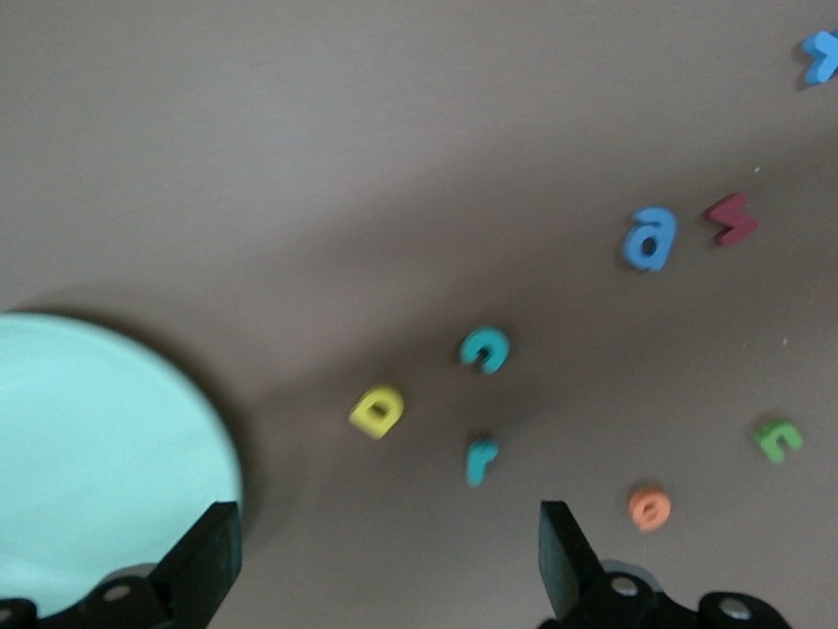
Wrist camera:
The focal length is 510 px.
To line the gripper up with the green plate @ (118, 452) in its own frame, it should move 16.3 centimeters to the left and 2.3 centimeters down.
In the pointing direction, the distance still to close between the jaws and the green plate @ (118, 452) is 11.9 centimeters.
